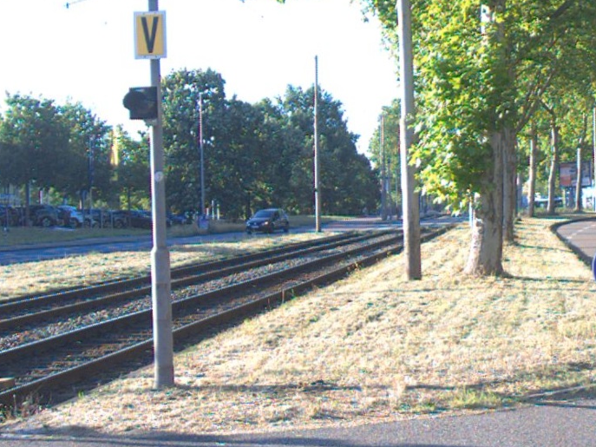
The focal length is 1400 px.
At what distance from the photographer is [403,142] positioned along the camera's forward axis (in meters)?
26.8

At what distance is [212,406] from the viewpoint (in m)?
10.7

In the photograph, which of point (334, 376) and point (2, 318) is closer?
point (334, 376)

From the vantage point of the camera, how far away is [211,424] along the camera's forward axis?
10.0 meters

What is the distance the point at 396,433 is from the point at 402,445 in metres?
0.47

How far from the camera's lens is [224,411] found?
1050cm

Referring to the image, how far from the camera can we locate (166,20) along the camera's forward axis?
12265 mm

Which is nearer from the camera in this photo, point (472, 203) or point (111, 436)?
point (111, 436)

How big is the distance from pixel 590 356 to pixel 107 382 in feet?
14.6

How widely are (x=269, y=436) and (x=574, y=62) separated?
71.8m

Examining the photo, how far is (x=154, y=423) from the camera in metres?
10.2

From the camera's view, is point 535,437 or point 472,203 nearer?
point 535,437

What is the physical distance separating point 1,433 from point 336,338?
21.0 ft

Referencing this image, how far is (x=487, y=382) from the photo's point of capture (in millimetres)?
11376

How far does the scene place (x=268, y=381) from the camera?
39.7 feet

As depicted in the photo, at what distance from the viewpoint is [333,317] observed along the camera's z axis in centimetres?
1867

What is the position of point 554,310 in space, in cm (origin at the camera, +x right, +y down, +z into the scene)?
(339, 109, 1831)

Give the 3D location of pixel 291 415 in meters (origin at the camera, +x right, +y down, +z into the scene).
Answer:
(-0.04, 1.34, 10.36)

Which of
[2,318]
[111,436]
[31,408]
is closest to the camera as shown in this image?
[111,436]

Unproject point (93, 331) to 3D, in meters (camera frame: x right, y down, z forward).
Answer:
(-2.94, 1.49, 20.50)

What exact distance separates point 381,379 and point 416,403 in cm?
94

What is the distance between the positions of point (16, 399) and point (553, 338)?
218 inches

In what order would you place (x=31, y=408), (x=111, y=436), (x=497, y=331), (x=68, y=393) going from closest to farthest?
(x=111, y=436)
(x=31, y=408)
(x=68, y=393)
(x=497, y=331)
